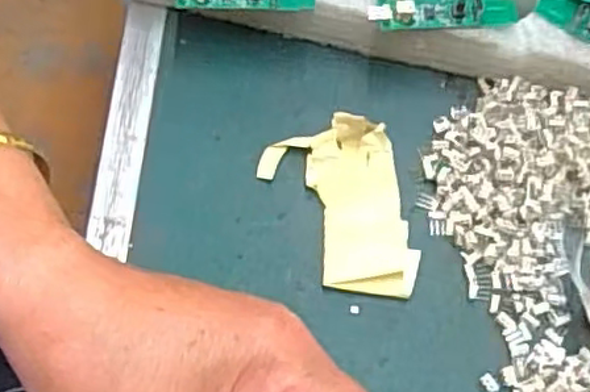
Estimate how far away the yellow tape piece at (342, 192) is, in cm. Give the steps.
Edges: (326, 126), (408, 300)
Physical size ≈ 8.4 cm
Apparent size = √((408 - 326)² + (300 - 126)²) = 192 px
Focal length ≈ 790 px
Distance = focal length · physical size / apparent size = 790 · 8.4 / 192 = 34.6 cm
